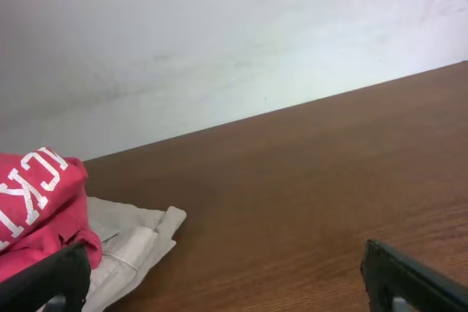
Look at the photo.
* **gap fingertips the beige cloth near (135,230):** 21cm
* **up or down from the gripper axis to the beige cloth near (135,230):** down
